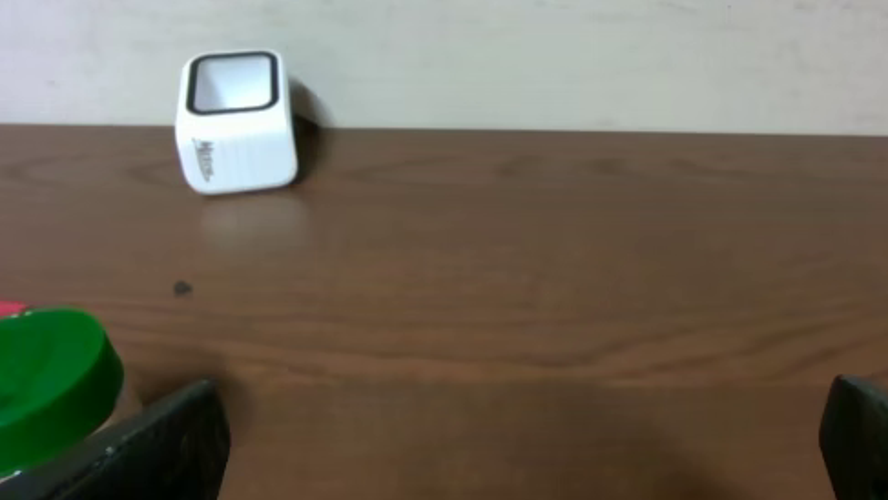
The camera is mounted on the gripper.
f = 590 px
Input: How far are you from the green lid seen at x=30, y=373? Measure from the fingertips. Give it in inches. Leave out the unit.
Output: 8
